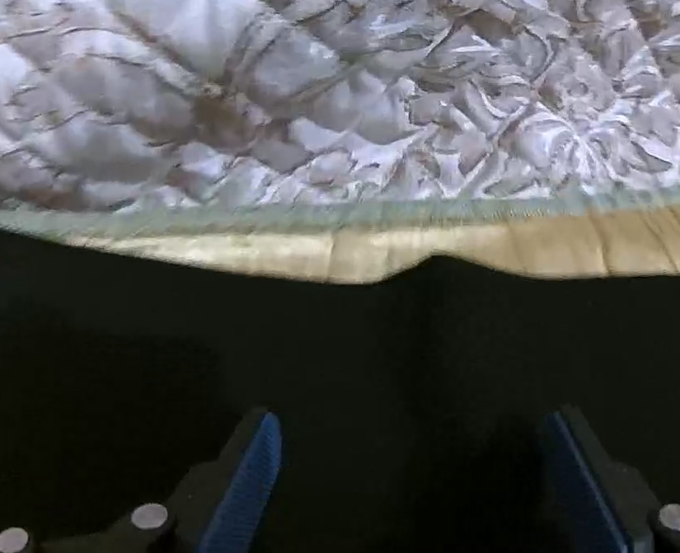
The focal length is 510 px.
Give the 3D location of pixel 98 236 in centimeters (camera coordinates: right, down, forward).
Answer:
(-8.9, -1.5, 17.0)

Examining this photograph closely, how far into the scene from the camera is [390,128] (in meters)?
0.214

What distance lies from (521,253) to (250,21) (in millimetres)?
122

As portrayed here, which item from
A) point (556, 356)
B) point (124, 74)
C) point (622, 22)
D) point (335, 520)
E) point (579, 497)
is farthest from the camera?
point (622, 22)

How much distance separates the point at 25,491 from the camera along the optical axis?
112mm

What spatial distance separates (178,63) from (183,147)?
3.7 cm

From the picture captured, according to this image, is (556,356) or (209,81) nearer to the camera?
(556,356)

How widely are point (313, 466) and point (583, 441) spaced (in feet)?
0.215

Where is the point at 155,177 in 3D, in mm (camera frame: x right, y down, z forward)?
(-78, -41, 198)

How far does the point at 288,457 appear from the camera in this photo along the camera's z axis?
123 mm

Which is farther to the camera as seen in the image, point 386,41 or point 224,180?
point 224,180

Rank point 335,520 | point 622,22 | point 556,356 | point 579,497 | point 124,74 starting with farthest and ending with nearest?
1. point 622,22
2. point 124,74
3. point 556,356
4. point 335,520
5. point 579,497

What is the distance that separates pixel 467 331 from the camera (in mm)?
141

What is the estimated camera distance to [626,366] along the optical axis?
132 millimetres

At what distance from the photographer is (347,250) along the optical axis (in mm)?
170

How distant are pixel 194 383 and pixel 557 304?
111mm

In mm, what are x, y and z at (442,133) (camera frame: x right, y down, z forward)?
(45, -65, 219)

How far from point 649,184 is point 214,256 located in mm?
186

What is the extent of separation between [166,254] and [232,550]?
0.110 meters

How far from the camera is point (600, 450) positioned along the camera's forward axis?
8.8cm

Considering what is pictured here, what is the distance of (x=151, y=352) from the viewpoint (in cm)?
14.1

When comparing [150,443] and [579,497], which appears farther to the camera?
[150,443]

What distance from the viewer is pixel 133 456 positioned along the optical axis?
12.1cm
